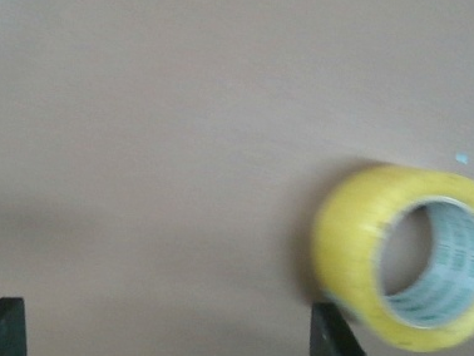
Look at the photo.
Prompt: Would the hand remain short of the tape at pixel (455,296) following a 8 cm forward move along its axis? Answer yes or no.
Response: Yes

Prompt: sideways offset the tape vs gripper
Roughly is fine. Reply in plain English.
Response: Something like 17 cm right.

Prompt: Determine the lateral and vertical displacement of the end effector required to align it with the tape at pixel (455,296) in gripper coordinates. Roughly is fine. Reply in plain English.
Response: You'd move 17 cm right and 5 cm down.

